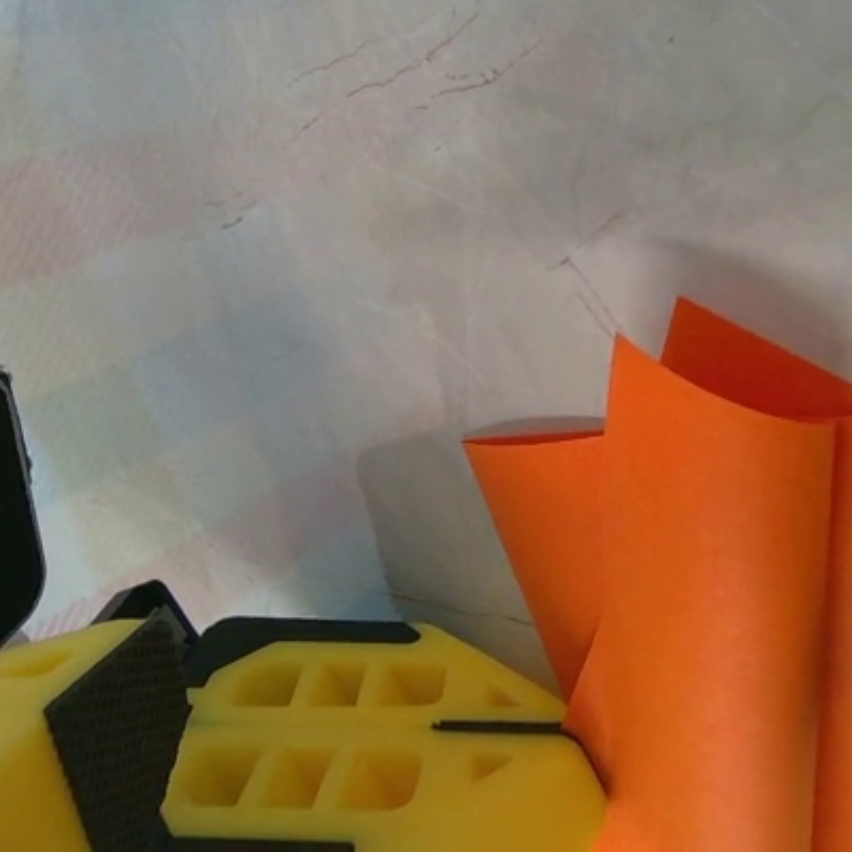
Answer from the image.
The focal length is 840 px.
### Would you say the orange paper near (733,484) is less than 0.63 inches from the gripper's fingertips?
no

